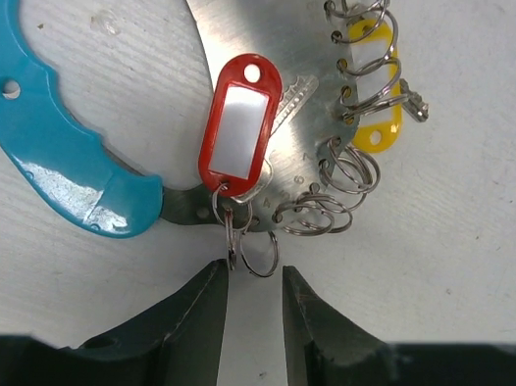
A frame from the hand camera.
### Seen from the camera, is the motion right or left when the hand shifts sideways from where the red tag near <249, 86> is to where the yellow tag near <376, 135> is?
right

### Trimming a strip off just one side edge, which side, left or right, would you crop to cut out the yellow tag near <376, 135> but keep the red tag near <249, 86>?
right

